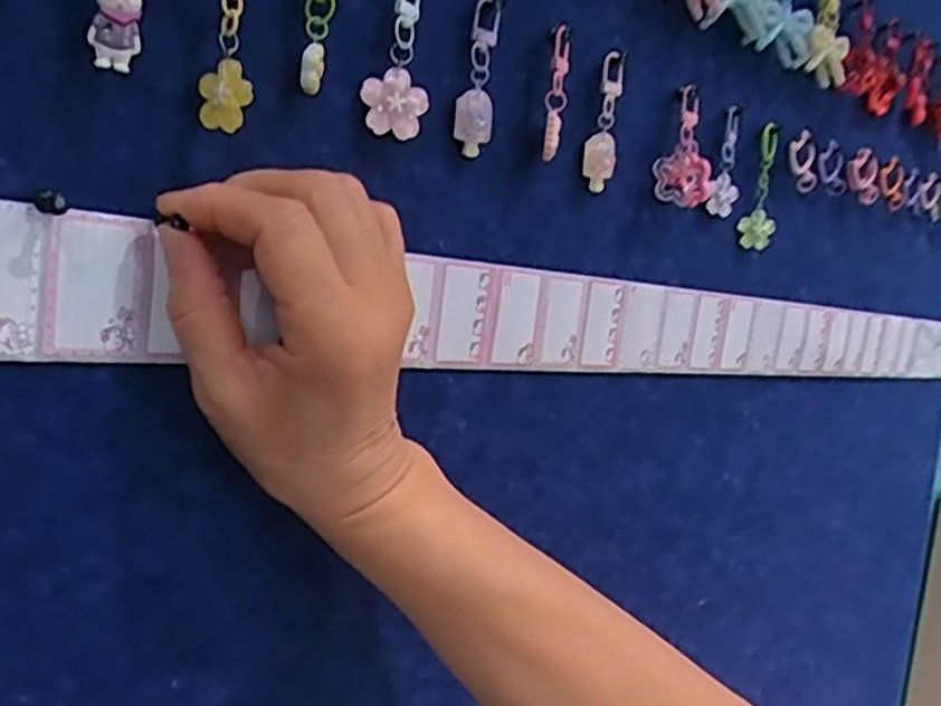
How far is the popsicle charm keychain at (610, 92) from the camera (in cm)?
40.2
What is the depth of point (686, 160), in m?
0.426
